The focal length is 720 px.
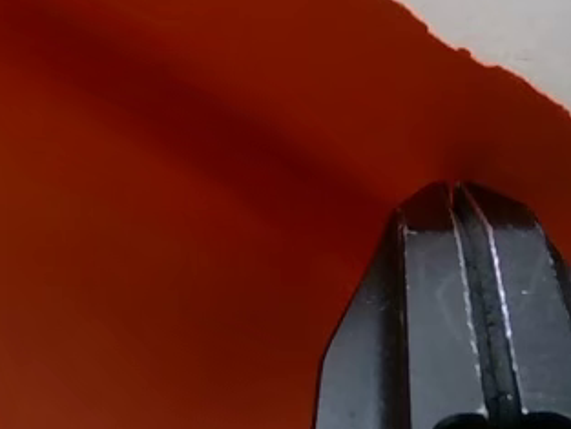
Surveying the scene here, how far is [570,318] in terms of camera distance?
0.213 ft

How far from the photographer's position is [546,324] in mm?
64

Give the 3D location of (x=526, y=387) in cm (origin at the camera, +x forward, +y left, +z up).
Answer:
(5.8, -2.0, -1.4)

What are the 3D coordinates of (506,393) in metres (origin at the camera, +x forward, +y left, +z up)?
(0.059, -0.018, -0.015)

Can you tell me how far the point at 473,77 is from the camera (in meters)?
0.084

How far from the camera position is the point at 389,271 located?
7.5 cm

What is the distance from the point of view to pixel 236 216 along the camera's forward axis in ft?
0.354

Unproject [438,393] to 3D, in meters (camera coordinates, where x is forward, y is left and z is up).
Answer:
(0.059, -0.013, -0.015)

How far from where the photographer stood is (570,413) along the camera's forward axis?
5.7 centimetres

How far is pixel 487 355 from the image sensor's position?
0.062 meters

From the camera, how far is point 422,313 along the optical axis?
2.57 inches

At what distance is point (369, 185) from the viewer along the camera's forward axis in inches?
3.94
